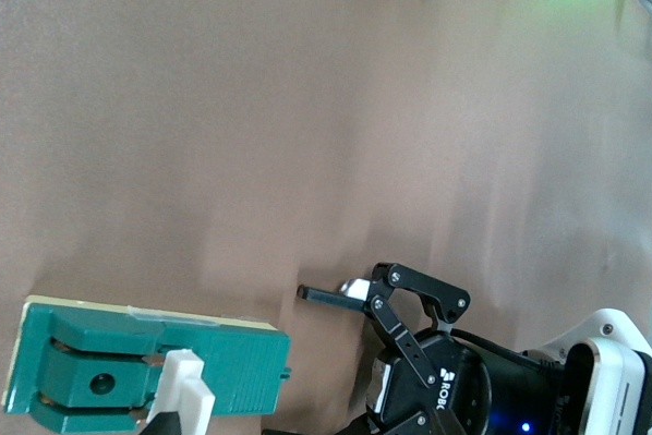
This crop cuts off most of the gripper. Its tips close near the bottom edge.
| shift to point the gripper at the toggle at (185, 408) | Left 4.3cm, up 0.9cm. |
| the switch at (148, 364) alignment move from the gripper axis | Left 6.5cm, up 1.7cm. |
